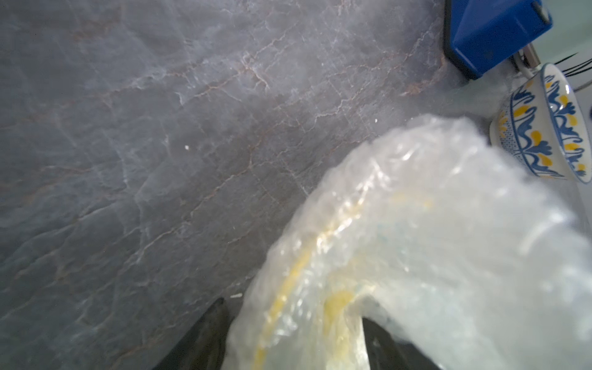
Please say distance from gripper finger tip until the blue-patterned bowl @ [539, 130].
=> About 26.8 cm.
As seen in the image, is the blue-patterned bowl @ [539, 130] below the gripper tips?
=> No.
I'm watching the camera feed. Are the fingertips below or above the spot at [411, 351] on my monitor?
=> Above.
